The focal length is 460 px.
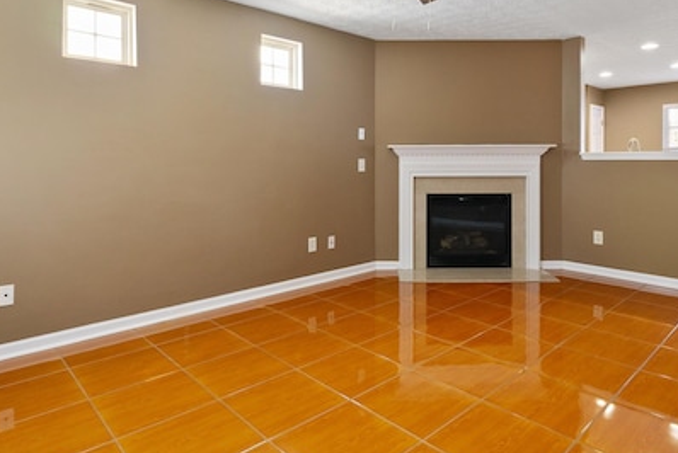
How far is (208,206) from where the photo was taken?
367cm

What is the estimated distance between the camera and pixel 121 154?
323 centimetres

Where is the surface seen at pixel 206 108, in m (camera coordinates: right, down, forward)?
(-1.01, -0.94, 3.56)

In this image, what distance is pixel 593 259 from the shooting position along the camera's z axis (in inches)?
178

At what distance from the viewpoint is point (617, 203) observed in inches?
169

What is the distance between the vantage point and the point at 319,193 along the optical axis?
14.3 ft

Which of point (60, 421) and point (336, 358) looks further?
point (336, 358)

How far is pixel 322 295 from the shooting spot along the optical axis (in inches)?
162

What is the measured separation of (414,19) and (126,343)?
134 inches

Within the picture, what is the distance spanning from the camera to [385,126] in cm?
471

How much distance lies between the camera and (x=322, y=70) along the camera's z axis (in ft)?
13.9

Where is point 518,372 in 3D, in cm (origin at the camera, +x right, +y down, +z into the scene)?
(100, 79, 255)

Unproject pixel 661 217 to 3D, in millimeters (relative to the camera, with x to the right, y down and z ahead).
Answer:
(3009, -94, 4025)

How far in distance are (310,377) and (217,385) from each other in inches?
19.2

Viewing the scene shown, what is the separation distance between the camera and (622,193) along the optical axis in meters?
4.26

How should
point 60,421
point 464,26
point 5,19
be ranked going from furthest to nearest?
1. point 464,26
2. point 5,19
3. point 60,421

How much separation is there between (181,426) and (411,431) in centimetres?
102

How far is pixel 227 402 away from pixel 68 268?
150 cm

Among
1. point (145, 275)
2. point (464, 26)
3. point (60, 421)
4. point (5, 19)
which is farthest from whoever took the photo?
point (464, 26)

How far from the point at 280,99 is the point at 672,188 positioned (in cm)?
365

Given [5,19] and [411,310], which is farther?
[411,310]

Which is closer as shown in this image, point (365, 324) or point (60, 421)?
point (60, 421)

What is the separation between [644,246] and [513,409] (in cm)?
295
